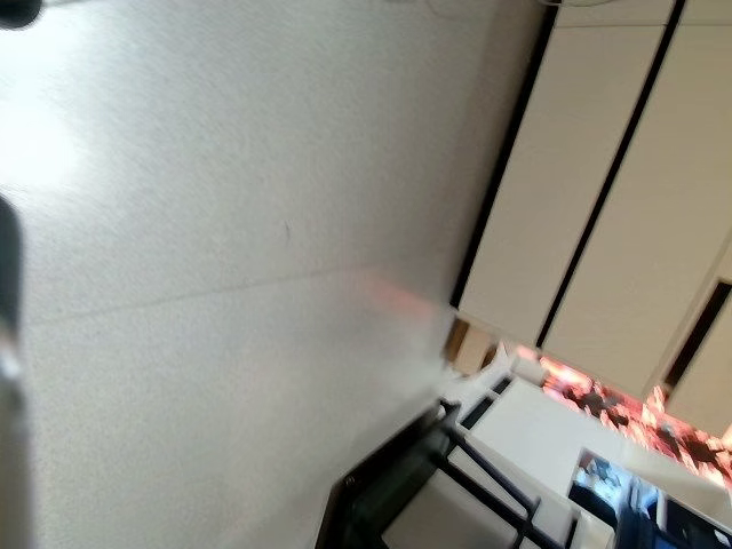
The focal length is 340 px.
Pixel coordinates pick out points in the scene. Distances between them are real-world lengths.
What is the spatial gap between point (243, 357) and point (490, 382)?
1690mm

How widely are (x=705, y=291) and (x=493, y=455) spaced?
1065 mm

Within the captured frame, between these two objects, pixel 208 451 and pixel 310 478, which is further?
pixel 310 478

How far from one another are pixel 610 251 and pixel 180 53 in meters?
1.031

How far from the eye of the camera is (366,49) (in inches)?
22.49

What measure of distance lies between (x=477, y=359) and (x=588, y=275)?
45.7 centimetres

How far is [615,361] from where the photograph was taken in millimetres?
894

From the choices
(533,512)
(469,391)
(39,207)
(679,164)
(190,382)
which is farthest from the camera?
(469,391)

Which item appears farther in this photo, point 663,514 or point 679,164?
point 663,514

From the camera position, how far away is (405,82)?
0.661 m

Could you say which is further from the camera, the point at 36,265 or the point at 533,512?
the point at 533,512

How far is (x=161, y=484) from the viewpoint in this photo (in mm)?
543

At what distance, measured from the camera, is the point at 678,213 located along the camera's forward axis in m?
0.790

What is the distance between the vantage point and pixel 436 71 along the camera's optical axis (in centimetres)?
71.6

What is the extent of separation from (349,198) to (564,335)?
75.8cm

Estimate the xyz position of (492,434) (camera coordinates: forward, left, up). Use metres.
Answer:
(1.628, -0.748, -0.740)

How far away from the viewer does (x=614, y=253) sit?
872mm

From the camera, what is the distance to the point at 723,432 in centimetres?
79.4

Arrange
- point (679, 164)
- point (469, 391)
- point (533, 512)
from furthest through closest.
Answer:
point (469, 391) > point (533, 512) > point (679, 164)

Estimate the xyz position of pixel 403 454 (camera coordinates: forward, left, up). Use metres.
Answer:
(1.128, -0.223, -0.581)

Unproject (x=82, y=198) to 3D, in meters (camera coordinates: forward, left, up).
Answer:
(0.365, 0.270, 0.086)

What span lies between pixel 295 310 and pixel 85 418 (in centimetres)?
33.9

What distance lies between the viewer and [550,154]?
0.935 meters
